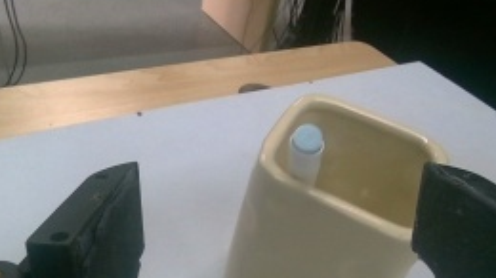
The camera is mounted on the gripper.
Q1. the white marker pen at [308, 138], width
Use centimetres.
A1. 1.1 cm.

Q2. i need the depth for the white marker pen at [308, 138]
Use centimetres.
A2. 14.7 cm.

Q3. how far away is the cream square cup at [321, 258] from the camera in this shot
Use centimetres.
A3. 18.1 cm.

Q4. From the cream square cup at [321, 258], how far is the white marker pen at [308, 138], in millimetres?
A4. 61 mm.

